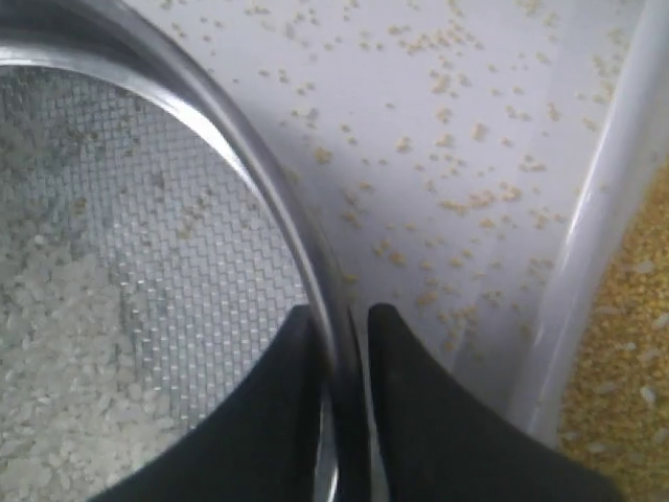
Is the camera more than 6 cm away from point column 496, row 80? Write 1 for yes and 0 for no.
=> 1
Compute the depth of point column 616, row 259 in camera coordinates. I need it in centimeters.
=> 12.4
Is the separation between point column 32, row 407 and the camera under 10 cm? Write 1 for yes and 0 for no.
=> 0
